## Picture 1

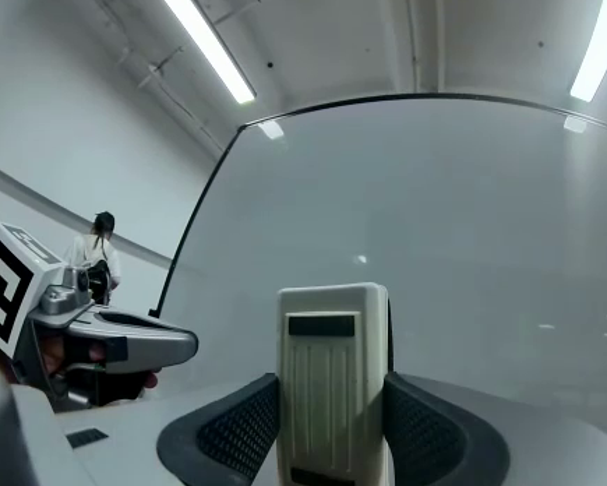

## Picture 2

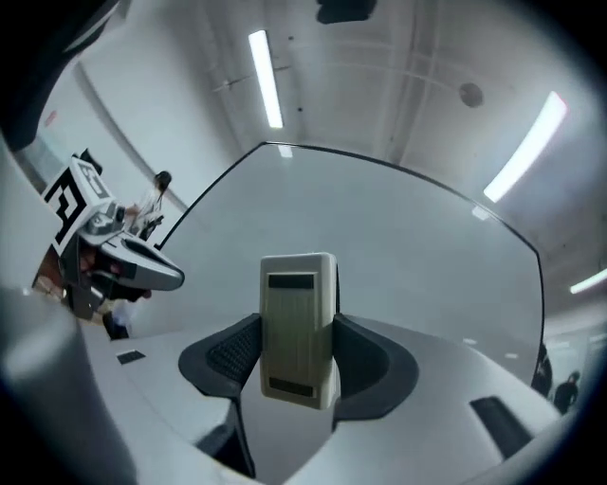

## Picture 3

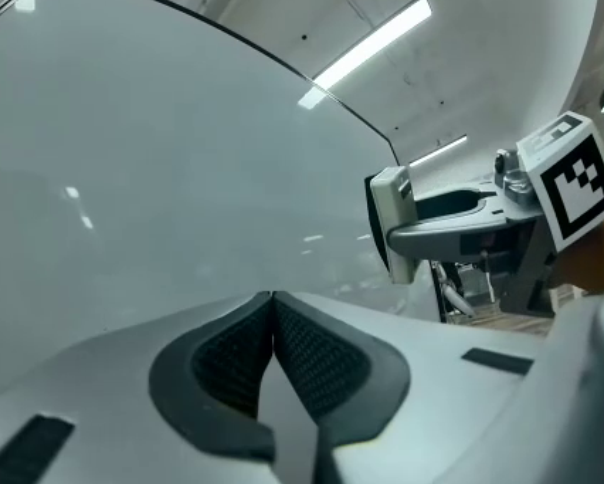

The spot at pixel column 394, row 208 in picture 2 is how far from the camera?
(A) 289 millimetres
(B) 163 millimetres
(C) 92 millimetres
A
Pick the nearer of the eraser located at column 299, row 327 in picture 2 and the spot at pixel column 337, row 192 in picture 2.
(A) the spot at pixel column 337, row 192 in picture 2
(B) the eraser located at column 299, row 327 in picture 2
B
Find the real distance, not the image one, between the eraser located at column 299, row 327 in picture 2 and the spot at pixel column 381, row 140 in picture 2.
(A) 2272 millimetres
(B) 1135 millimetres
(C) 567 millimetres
A
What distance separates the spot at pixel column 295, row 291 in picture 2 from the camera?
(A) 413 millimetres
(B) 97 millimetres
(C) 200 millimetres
B
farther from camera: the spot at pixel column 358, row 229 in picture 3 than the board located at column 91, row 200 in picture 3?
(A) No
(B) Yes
B
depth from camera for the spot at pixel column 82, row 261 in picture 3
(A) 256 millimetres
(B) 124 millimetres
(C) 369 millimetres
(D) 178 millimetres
B
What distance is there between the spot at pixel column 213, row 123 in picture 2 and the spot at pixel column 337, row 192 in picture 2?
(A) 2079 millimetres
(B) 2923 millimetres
B
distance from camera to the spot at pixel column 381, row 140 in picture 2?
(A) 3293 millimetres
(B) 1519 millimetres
B
